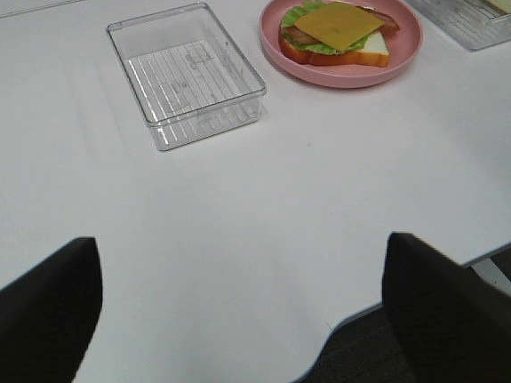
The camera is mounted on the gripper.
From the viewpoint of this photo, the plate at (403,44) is 22 inches away.
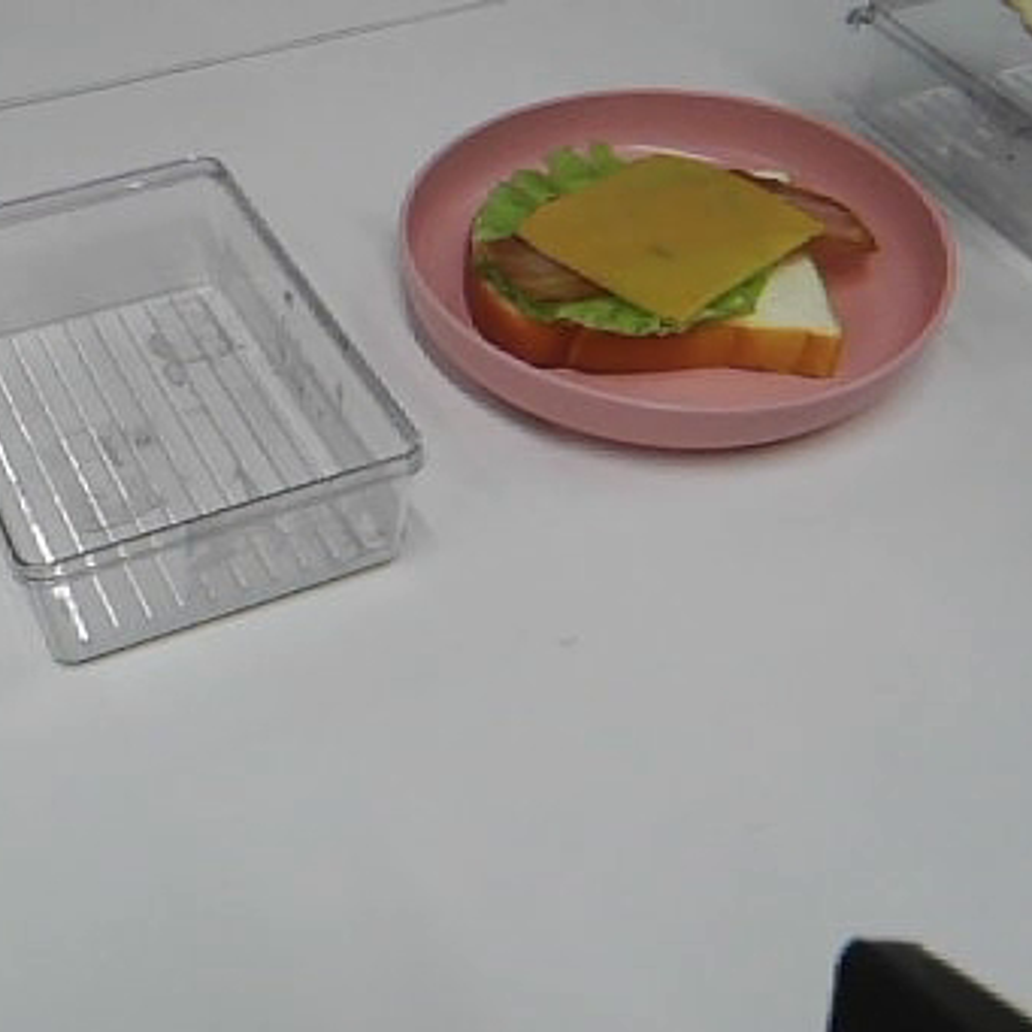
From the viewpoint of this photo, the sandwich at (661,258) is 22 inches away.
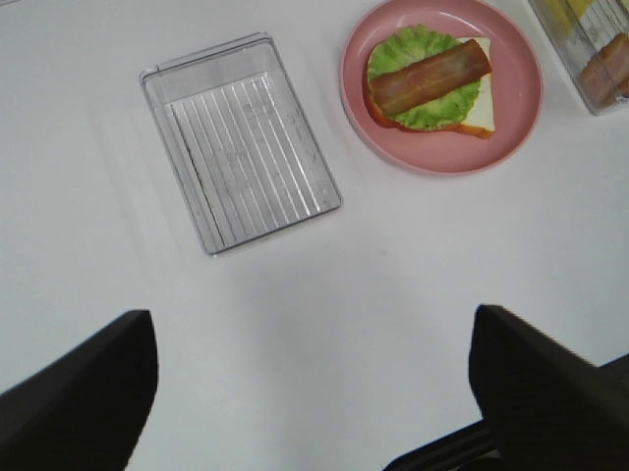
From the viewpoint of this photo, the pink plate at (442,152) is 20 inches away.
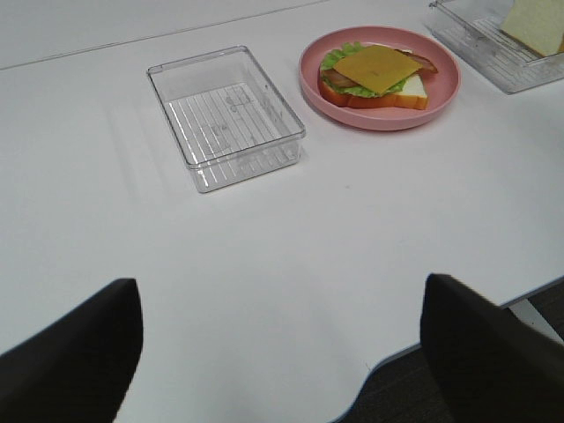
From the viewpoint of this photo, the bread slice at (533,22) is 25 inches away.
